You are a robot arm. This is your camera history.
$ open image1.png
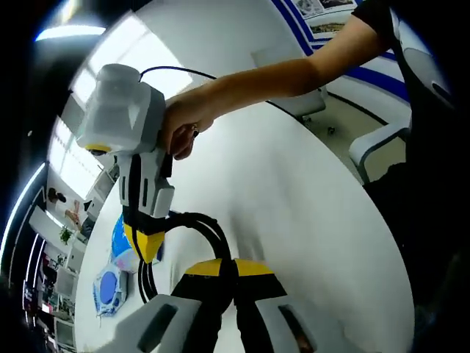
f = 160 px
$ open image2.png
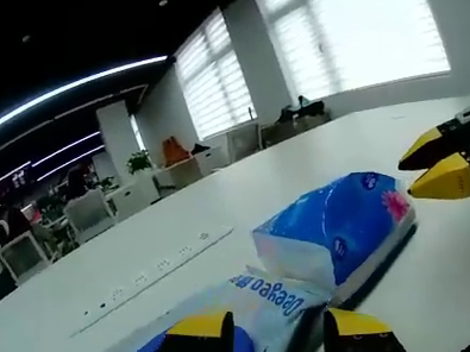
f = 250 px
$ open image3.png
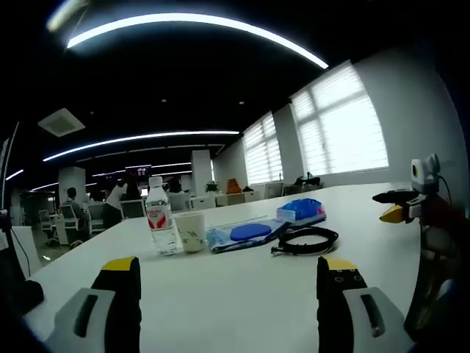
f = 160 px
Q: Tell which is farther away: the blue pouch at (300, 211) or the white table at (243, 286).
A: blue pouch
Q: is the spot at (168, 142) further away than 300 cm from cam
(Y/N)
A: Y
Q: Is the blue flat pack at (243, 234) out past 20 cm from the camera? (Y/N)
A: Y
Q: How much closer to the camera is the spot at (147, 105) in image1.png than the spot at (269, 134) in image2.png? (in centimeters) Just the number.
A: 297.0
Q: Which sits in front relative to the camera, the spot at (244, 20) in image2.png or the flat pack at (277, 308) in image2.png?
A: flat pack at (277, 308) in image2.png
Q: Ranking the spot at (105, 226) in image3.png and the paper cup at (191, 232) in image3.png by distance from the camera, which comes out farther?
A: spot at (105, 226) in image3.png
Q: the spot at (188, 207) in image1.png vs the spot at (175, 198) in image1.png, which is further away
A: spot at (175, 198) in image1.png
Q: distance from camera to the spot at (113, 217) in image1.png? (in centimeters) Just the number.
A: 48.9
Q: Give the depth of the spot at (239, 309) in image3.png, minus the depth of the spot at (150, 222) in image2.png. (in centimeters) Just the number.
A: -53.4
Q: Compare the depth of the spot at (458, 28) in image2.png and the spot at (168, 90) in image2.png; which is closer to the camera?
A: spot at (458, 28) in image2.png
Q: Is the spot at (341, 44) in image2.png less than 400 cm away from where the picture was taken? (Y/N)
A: Y
